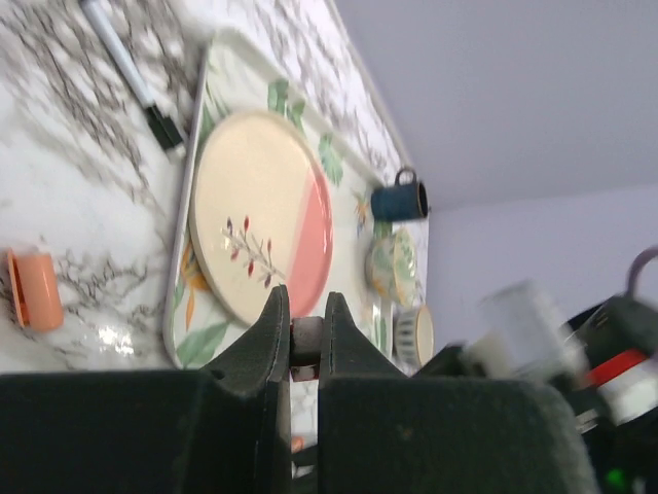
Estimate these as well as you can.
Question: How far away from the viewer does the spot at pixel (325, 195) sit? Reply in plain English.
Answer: 18.5 in, roughly.

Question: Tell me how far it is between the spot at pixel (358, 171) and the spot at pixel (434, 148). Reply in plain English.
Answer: approx 13.6 in

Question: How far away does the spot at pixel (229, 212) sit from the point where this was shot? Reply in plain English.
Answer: Depth: 13.3 in.

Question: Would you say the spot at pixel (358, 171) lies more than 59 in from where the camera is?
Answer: Nope.

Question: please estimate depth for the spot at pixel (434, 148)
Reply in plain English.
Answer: 34.7 in, roughly.

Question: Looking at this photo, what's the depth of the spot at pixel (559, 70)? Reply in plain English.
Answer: 25.8 in, roughly.

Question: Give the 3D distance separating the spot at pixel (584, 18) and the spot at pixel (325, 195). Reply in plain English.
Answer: That's roughly 18.6 in.

